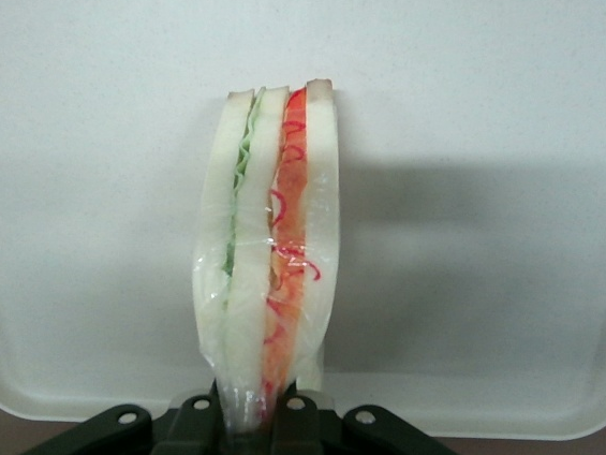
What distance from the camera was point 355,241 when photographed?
0.214m

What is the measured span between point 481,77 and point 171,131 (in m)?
0.145

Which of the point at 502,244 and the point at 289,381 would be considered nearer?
the point at 289,381

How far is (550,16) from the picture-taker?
17.9 cm

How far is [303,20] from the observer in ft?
0.601

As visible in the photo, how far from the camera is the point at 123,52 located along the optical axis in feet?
0.625

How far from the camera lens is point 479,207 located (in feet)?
0.674

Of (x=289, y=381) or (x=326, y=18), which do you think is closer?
(x=289, y=381)

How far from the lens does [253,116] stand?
0.540ft

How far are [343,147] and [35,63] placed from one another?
0.151 m

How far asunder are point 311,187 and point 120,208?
12.2cm

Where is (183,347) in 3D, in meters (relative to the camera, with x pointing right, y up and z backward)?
(-0.070, -0.070, -0.241)

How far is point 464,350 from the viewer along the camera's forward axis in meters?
0.231

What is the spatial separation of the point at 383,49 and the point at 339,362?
0.540 ft

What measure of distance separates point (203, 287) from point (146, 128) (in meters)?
0.108

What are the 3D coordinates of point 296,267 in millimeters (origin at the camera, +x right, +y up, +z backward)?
(-2, -13, -130)

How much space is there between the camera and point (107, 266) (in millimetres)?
227

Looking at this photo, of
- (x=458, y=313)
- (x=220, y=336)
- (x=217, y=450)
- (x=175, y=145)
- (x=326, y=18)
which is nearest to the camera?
(x=217, y=450)

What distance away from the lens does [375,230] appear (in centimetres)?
21.2

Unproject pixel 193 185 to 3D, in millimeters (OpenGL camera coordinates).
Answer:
(-55, 21, -209)

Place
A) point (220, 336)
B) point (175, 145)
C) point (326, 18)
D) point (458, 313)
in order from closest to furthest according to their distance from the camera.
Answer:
point (220, 336), point (326, 18), point (175, 145), point (458, 313)

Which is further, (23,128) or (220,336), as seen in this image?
(23,128)

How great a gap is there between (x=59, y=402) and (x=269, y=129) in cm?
23.1
